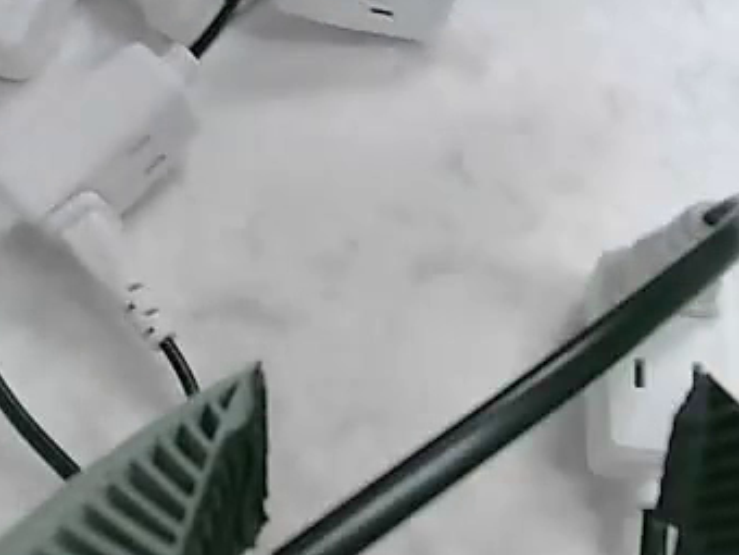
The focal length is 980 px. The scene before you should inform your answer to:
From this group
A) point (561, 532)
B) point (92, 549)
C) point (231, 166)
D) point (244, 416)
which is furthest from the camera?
point (231, 166)

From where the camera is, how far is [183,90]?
0.234 metres

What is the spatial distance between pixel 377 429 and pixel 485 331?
36 millimetres

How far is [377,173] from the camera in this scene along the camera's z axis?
0.850ft

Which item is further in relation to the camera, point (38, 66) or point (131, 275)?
point (38, 66)

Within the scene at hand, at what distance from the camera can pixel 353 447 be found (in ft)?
0.741

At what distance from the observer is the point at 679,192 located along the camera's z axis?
258 mm

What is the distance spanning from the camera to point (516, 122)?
0.267 metres

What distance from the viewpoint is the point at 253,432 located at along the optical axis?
120mm

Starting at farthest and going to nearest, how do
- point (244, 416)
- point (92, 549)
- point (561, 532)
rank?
point (561, 532) → point (244, 416) → point (92, 549)

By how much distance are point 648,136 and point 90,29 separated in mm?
162

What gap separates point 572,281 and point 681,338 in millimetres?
35

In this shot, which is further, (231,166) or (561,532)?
(231,166)

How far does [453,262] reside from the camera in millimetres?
248

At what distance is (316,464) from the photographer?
0.735ft

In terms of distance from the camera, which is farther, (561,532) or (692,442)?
(561,532)

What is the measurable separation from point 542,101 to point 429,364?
0.278 feet

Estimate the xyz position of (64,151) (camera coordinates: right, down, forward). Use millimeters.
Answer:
(-71, -29, 224)

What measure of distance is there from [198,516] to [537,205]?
17.1 cm

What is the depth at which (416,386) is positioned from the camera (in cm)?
23.3

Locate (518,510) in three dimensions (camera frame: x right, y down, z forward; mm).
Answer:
(32, 50, 221)

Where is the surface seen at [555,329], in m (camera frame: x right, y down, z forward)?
(0.045, 0.012, 0.240)
